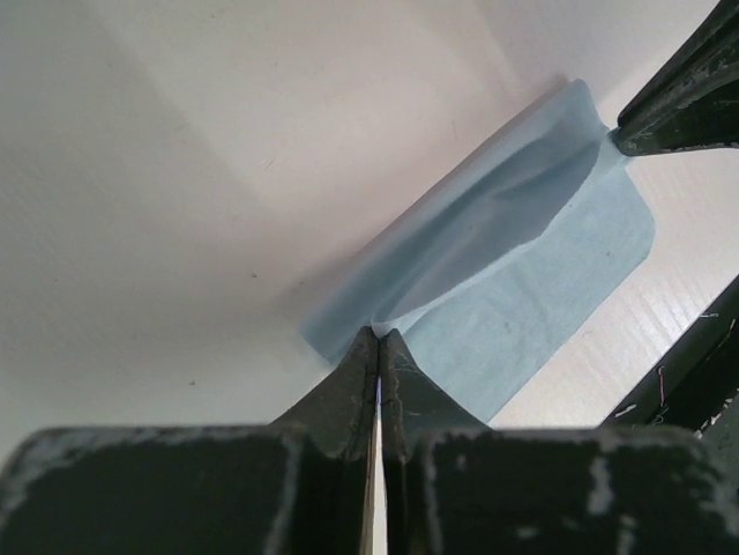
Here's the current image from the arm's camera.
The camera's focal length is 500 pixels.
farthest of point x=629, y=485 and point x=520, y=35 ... point x=520, y=35
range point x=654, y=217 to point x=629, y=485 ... 199 mm
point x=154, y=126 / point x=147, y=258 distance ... 38 mm
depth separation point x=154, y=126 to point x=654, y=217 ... 54 mm
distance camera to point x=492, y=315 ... 181 mm
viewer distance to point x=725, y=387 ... 219 mm
